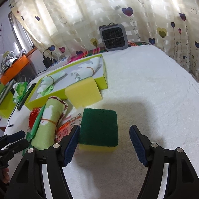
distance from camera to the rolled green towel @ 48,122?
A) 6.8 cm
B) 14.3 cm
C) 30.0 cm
B
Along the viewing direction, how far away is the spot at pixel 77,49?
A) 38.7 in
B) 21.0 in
B
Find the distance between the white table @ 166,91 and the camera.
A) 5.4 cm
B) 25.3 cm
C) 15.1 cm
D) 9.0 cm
C
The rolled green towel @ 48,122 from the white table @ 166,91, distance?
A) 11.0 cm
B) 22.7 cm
B
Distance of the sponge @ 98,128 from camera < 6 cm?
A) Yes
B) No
B
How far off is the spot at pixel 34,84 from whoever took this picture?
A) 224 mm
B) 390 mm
B
